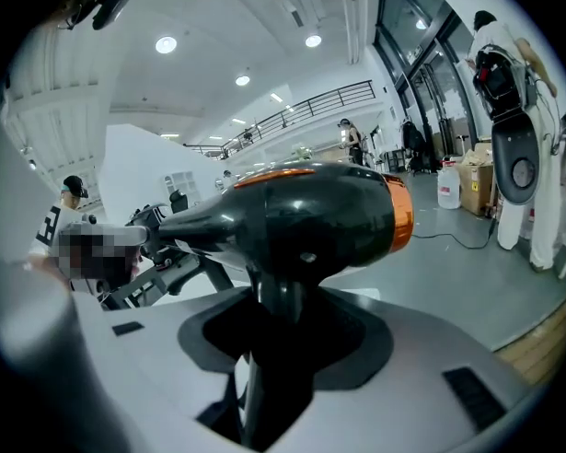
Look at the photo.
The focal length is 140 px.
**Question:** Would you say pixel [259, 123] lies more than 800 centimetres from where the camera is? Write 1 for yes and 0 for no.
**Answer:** 0

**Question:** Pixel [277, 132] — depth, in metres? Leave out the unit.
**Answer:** 5.079

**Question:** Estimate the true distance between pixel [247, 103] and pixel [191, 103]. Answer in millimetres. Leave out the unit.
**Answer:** 2649

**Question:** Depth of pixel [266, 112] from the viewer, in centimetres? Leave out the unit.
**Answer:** 546.2

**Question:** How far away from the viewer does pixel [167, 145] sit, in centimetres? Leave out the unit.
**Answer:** 296.9

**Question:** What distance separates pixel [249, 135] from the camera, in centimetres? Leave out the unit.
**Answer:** 578.2

